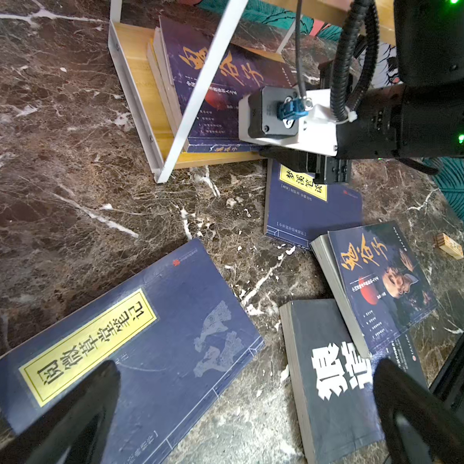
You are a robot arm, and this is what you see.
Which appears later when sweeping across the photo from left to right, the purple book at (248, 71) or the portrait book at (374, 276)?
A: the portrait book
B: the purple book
A
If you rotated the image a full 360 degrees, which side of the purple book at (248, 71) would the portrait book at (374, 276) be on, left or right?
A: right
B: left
A
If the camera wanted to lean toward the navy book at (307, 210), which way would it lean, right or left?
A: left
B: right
B
